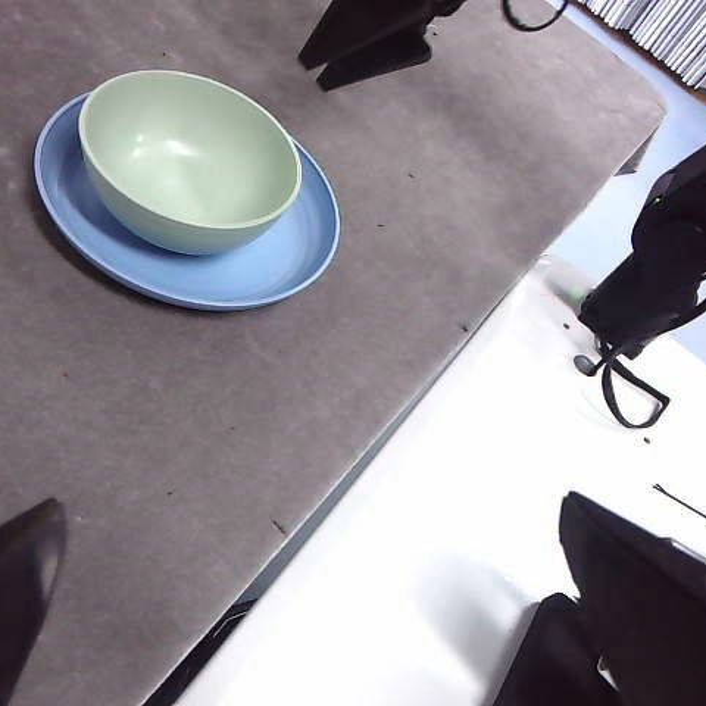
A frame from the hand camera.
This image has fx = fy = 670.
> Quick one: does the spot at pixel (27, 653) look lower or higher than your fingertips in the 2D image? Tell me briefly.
The spot at pixel (27, 653) is lower in the 2D image.
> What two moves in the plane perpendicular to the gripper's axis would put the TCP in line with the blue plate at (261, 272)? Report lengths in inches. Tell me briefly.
You'd move 1.5 inches to the left and 1.4 inches down.
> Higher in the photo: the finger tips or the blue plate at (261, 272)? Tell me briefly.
The blue plate at (261, 272) is higher in the photo.
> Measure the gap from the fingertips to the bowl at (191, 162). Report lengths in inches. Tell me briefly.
It measures 15.5 inches.
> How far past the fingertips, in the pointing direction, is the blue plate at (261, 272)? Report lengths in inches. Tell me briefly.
I'd say 13.3 inches.
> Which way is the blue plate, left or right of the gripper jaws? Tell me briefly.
Left.
